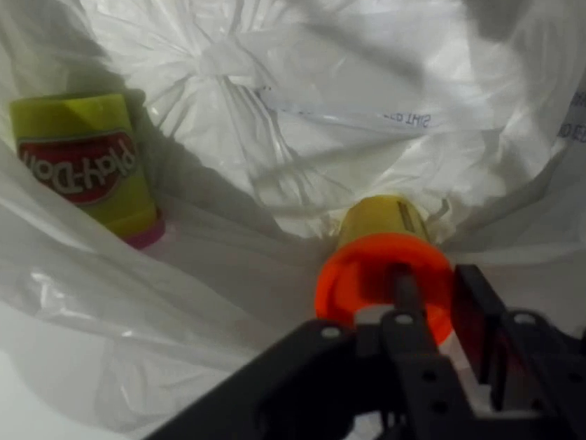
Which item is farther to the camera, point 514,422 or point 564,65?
point 564,65

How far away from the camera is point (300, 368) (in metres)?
0.107

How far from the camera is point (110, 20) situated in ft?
0.643

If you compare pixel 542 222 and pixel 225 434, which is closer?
pixel 225 434

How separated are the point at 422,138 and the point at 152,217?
4.21 inches

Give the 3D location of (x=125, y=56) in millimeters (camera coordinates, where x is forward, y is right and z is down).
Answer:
(201, -62, -61)

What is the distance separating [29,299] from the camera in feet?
0.480

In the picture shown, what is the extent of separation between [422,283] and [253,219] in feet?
0.287

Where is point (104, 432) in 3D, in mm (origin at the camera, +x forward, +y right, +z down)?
(310, -109, 124)

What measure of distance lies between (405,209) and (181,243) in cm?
9.4

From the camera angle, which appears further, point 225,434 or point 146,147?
point 146,147

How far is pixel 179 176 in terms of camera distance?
0.719 ft

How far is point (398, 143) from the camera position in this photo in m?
0.198

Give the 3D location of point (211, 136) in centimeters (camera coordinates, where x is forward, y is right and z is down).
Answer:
(20.9, -3.2, -3.3)

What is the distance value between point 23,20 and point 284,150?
105mm

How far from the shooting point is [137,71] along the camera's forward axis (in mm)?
202

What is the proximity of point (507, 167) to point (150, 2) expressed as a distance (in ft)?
0.478

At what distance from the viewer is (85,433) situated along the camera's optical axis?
31.3 centimetres

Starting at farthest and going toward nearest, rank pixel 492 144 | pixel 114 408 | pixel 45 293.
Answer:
1. pixel 114 408
2. pixel 492 144
3. pixel 45 293

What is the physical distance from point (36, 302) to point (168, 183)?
85 mm

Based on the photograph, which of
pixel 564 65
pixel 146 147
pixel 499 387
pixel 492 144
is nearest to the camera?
pixel 499 387

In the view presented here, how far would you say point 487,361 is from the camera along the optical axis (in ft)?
0.440

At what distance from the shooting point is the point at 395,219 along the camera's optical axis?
0.177 meters
